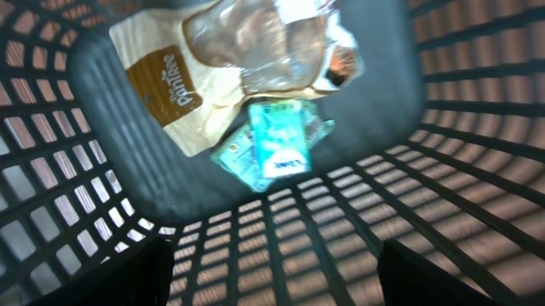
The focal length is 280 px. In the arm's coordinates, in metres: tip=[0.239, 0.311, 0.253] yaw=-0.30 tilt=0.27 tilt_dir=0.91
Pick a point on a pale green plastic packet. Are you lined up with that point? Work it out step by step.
Pale green plastic packet: at (233, 156)
Spot straight below the gripper: (255, 151)
Offset right in the picture: about -0.022 m
Offset up in the picture: about -0.011 m
Picture right, in the arm's axes = (cos(yaw), sin(yaw)) = (cos(-0.30), sin(-0.30)) = (0.955, -0.296)
Picture up, in the arm's axes = (-sin(yaw), cos(yaw)) = (0.296, 0.955)
Move = offset right * picture right + offset up * picture up = -0.022 * (0.955, -0.296) + (-0.011) * (0.296, 0.955) = (-0.024, -0.004) m
Target = tip + move = (0.239, 0.311) + (-0.024, -0.004) = (0.215, 0.307) m
Length of the move = sqrt((-0.024)^2 + (-0.004)^2) = 0.024 m
Lined up (within 0.02 m)? 0.024 >= 0.02, so no
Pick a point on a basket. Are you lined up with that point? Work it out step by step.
Basket: at (427, 178)
Spot straight below the gripper: (255, 151)
Offset right in the picture: about 0.150 m
Offset up in the picture: about -0.017 m
Picture right, in the arm's axes = (cos(yaw), sin(yaw)) = (cos(-0.30), sin(-0.30)) = (0.955, -0.296)
Picture up, in the arm's axes = (-sin(yaw), cos(yaw)) = (0.296, 0.955)
Move = offset right * picture right + offset up * picture up = 0.150 * (0.955, -0.296) + (-0.017) * (0.296, 0.955) = (0.138, -0.061) m
Target = tip + move = (0.239, 0.311) + (0.138, -0.061) = (0.377, 0.250) m
Length of the move = sqrt(0.138^2 + (-0.061)^2) = 0.151 m
Lined up (within 0.02 m)? 0.151 >= 0.02, so no
